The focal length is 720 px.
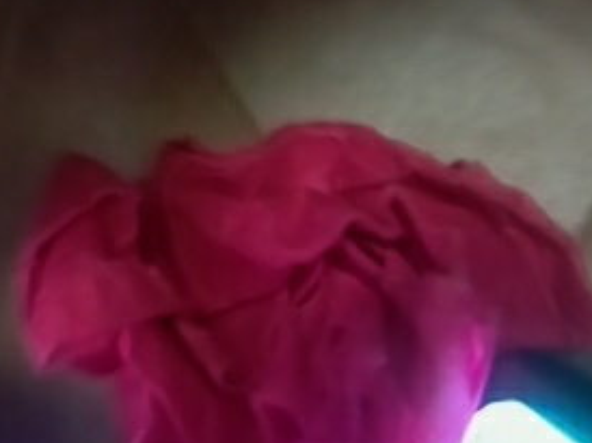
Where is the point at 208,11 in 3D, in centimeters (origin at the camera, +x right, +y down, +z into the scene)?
(-1.2, -3.1, 10.3)

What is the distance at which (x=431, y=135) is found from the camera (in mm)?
103

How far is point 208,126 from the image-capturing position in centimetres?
10.2

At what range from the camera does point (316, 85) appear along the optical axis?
0.338 feet

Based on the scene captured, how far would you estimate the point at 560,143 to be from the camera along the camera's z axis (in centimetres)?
10.3

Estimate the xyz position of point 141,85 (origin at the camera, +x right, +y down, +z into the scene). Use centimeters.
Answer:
(-2.2, -2.0, 10.3)

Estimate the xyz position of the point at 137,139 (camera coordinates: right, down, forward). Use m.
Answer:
(-0.023, -0.012, 0.102)

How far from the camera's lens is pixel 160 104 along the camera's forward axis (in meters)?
0.103

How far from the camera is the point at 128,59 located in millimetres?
102

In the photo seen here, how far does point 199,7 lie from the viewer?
10.3 centimetres

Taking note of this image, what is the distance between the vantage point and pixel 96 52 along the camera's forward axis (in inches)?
4.02

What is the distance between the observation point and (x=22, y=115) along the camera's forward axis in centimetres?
10.2

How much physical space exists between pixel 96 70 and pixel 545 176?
6.5 centimetres
